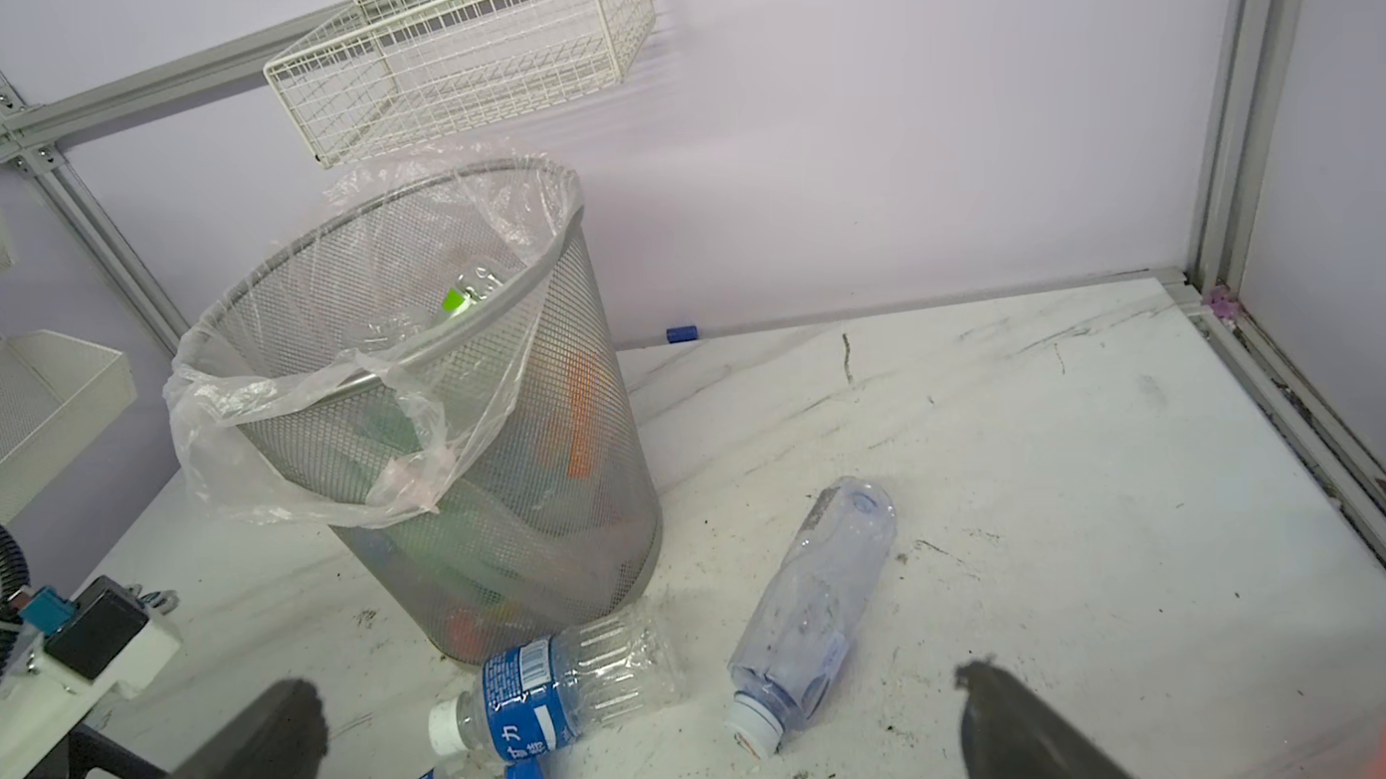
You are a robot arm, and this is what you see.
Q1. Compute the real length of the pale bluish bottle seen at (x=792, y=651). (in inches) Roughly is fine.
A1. It measures roughly 7 in.

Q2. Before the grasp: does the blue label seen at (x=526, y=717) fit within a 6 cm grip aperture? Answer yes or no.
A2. Yes.

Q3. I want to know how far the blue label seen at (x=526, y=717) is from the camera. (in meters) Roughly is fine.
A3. I'd estimate 0.41 m.

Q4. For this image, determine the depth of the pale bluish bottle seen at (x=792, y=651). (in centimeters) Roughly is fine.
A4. Roughly 40 cm from the viewpoint.

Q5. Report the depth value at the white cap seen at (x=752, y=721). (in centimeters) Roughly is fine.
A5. I'd estimate 38 cm.

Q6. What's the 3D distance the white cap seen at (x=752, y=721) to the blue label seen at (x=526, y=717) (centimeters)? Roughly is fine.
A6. The distance is about 14 cm.

